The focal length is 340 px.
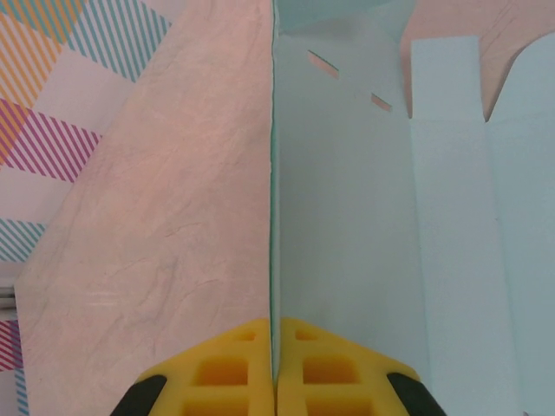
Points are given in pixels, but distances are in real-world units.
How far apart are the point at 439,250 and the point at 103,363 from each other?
1.133 feet

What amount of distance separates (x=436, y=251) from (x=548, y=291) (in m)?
0.049

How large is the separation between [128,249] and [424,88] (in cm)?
31.4

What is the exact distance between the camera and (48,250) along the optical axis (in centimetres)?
48.1

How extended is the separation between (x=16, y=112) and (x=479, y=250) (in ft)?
1.562

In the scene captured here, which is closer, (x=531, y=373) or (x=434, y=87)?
(x=531, y=373)

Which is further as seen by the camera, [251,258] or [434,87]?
[251,258]

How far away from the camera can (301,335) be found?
8.0 cm

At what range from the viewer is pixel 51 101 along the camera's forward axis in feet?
1.315

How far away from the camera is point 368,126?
0.559ft

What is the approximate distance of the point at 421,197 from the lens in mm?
183

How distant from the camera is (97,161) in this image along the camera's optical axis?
17.32 inches

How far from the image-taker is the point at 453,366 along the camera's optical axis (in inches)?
6.40

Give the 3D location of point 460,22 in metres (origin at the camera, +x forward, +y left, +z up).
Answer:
(0.200, -0.112, 0.111)

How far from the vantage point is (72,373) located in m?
0.384

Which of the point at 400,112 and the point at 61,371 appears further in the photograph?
the point at 61,371

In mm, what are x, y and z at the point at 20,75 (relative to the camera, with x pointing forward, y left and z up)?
(368, 276, 146)
